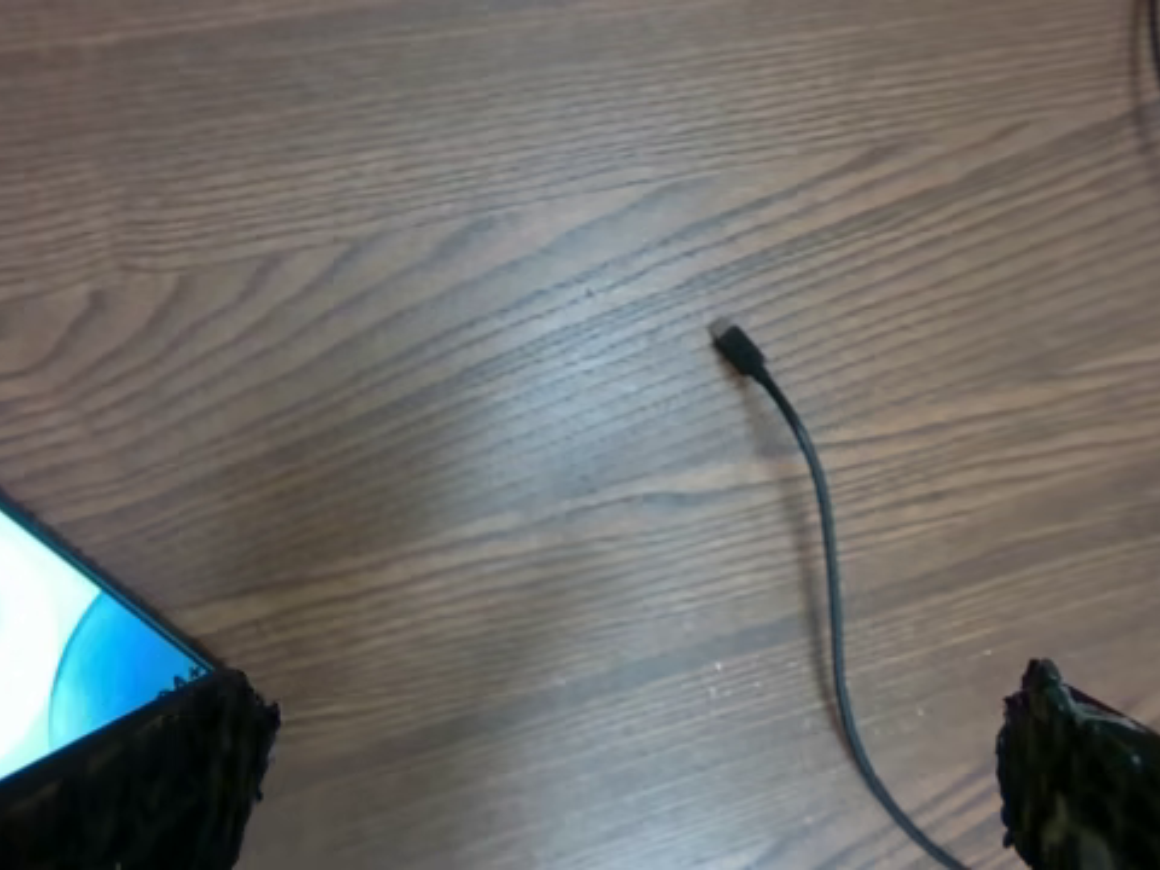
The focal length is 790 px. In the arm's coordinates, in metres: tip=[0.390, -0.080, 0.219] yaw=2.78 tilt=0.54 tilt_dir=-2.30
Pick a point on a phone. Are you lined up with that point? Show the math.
Phone: pixel (22, 653)
Spot straight below the gripper: (522, 545)
Gap right in the image: about -0.173 m
Gap up in the image: about -0.035 m
Image right, in the arm's axes = (cos(yaw), sin(yaw)) = (cos(2.78), sin(2.78)) = (-0.935, 0.354)
Image up, in the arm's axes = (-sin(yaw), cos(yaw)) = (-0.354, -0.935)
Move = gap right * image right + gap up * image up = -0.173 * (-0.935, 0.354) + (-0.035) * (-0.354, -0.935) = (0.174, -0.029) m
New position = tip + move = (0.390, -0.080) + (0.174, -0.029) = (0.564, -0.109) m
Distance to move = sqrt(0.174^2 + (-0.029)^2) = 0.176 m
Lined up (within 0.02 m)? 0.176 >= 0.02, so no
